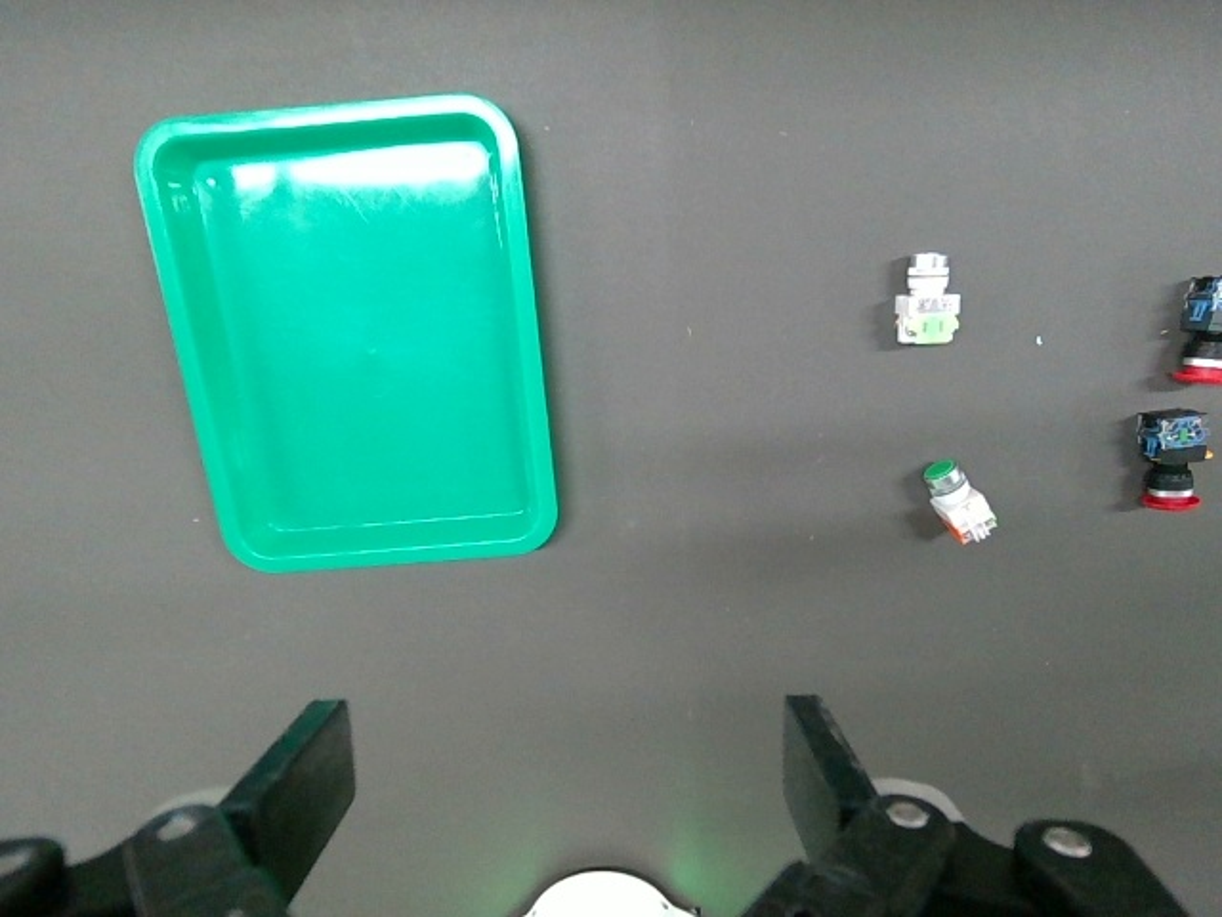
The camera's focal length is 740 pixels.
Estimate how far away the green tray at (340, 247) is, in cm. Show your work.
Real size ~ 33.0 cm
Edges: (321, 108), (371, 564)
Size in the image = sqrt((371 - 321)**2 + (564 - 108)**2) = 459 px
Depth = focal length * real size / size in the image = 740 * 33.0 / 459 = 53.2 cm
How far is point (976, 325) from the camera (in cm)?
55.8
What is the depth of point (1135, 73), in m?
0.509
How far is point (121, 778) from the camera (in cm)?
67.1
